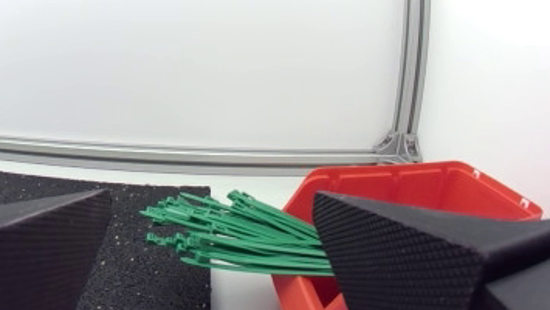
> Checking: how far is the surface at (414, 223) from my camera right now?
roughly 69 mm
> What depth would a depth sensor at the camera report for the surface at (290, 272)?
roughly 263 mm
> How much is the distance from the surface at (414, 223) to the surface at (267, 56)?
roughly 560 mm
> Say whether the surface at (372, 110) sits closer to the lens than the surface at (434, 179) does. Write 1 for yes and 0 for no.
0
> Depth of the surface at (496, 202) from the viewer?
roughly 298 mm
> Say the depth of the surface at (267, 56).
roughly 596 mm
